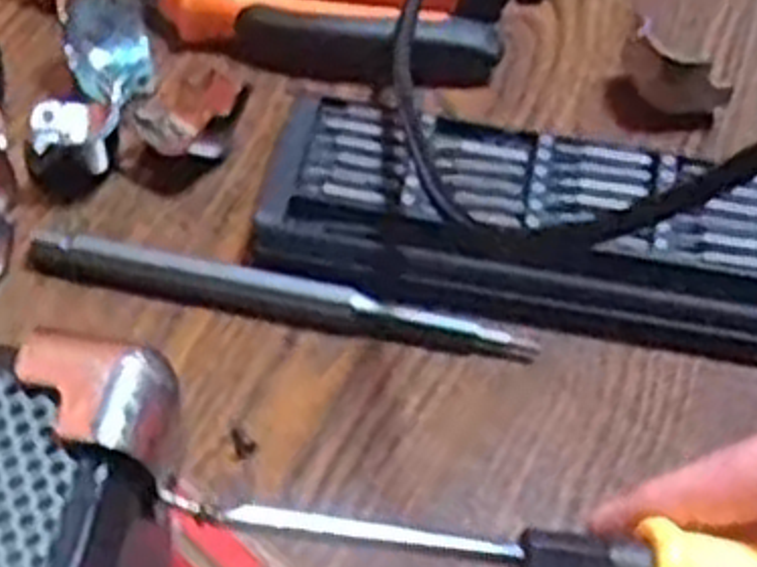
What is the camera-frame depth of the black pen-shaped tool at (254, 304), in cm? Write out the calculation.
Opposite edges: (27, 246), (538, 350)
Physical size across the line of sight: about 14.0 cm
Size in pixels = sqrt((538 - 27)^2 + (350 - 246)^2) = 521 px
Focal length: about 1360 px
Distance = focal length * physical size / size in pixels = 1360 * 14.0 / 521 = 36.5 cm
